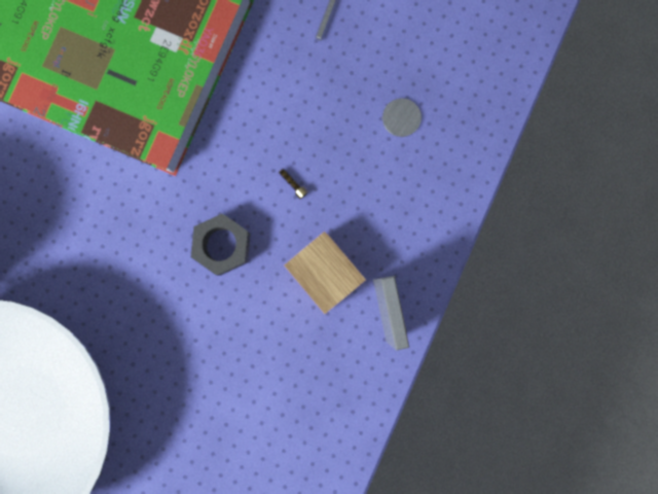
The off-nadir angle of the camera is 4°.
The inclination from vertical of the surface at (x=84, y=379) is 46°.
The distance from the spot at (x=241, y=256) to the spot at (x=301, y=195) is 2.1 in.
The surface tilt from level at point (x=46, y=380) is 1°.
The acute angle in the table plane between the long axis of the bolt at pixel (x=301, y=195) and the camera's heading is 48°.
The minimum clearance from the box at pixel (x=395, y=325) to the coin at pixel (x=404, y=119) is 3.5 in.
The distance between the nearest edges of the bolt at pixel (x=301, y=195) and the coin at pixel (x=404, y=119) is 2.5 in.
